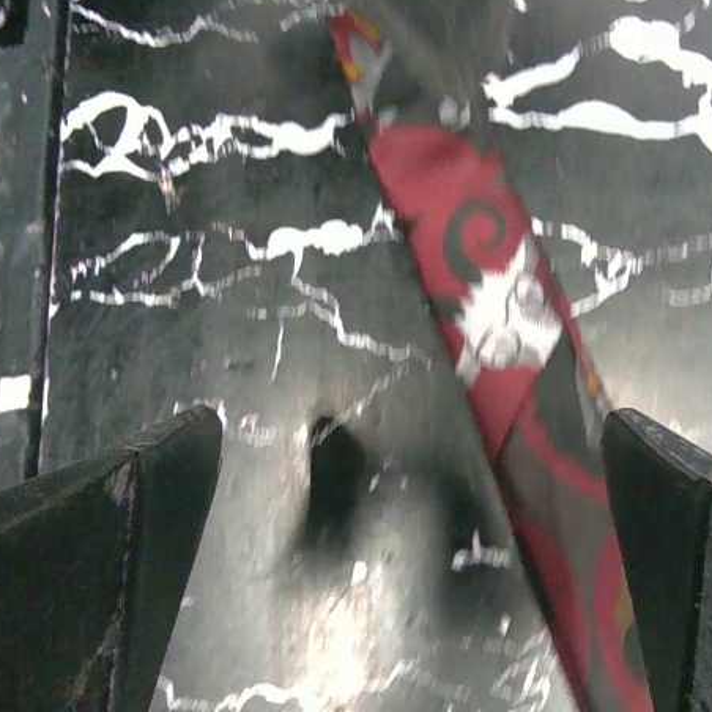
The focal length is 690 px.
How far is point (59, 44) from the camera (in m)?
0.23
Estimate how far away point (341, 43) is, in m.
0.19
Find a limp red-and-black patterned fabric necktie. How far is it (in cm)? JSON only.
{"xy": [490, 287], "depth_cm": 18.5}
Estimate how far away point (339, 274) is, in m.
0.20
